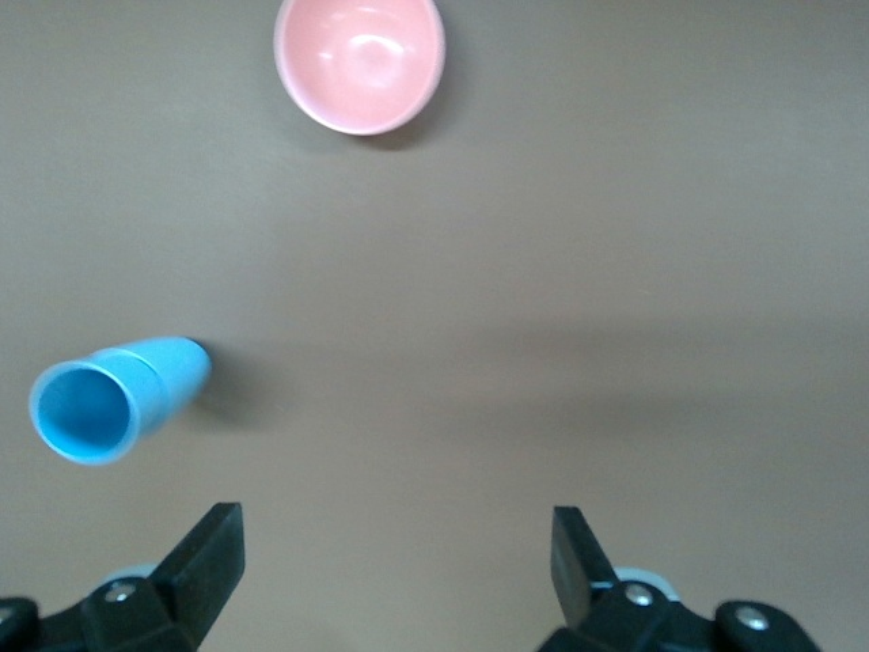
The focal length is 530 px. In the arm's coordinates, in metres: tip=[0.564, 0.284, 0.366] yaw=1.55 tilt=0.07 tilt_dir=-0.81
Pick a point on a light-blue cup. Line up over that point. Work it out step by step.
Light-blue cup: pixel (95, 404)
Spot straight below the gripper: (443, 325)
Gap right in the image ~ -0.303 m
Gap up in the image ~ -0.052 m
Image right, in the arm's axes = (cos(yaw), sin(yaw)) = (cos(1.55), sin(1.55)) = (0.021, 1.000)
Image up, in the arm's axes = (-sin(yaw), cos(yaw)) = (-1.000, 0.021)
Move = gap right * image right + gap up * image up = -0.303 * (0.021, 1.000) + (-0.052) * (-1.000, 0.021) = (0.046, -0.304) m
New position = tip + move = (0.564, 0.284) + (0.046, -0.304) = (0.610, -0.020) m
Distance to move = sqrt(0.046**2 + (-0.304)**2) = 0.307 m
Lined up before the move (within 0.02 m)? 0.307 >= 0.02, so no
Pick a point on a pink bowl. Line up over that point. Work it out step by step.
Pink bowl: pixel (360, 61)
Spot straight below the gripper: (443, 325)
Gap right in the image ~ -0.071 m
Gap up in the image ~ 0.244 m
Image right, in the arm's axes = (cos(yaw), sin(yaw)) = (cos(1.55), sin(1.55)) = (0.021, 1.000)
Image up, in the arm's axes = (-sin(yaw), cos(yaw)) = (-1.000, 0.021)
Move = gap right * image right + gap up * image up = -0.071 * (0.021, 1.000) + 0.244 * (-1.000, 0.021) = (-0.245, -0.066) m
New position = tip + move = (0.564, 0.284) + (-0.245, -0.066) = (0.319, 0.218) m
Distance to move = sqrt((-0.245)**2 + (-0.066)**2) = 0.254 m
Lined up before the move (within 0.02 m)? 0.254 >= 0.02, so no
